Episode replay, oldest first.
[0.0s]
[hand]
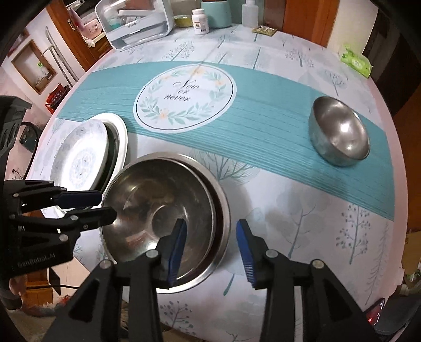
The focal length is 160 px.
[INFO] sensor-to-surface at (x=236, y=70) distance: 28.0 cm
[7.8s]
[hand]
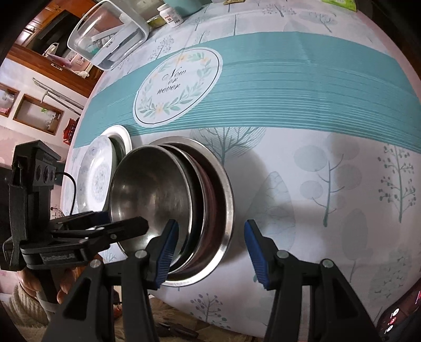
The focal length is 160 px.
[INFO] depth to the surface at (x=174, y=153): 12.7 cm
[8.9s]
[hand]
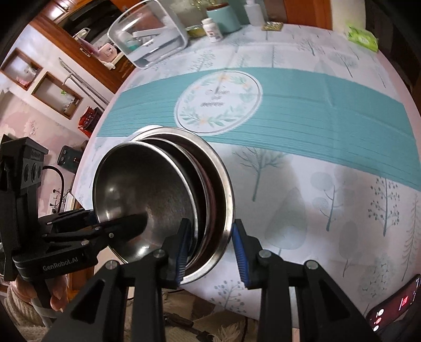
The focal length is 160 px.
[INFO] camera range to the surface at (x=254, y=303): 17.8 cm
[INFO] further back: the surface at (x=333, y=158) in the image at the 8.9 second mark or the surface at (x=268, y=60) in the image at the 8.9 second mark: the surface at (x=268, y=60) in the image at the 8.9 second mark
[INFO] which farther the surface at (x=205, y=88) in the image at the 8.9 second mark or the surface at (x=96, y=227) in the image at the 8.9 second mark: the surface at (x=205, y=88) in the image at the 8.9 second mark
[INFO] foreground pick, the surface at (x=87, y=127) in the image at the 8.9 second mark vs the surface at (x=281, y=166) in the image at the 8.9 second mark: the surface at (x=281, y=166) in the image at the 8.9 second mark
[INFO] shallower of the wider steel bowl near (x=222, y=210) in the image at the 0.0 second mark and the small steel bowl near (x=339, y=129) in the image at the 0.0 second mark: the wider steel bowl
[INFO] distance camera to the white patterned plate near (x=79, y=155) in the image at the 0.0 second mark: 23.5 cm
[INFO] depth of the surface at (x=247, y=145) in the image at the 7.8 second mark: 17.6 cm
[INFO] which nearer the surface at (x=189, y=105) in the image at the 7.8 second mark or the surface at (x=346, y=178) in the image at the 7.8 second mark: the surface at (x=346, y=178) in the image at the 7.8 second mark
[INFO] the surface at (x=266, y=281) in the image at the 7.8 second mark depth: 6.5 cm
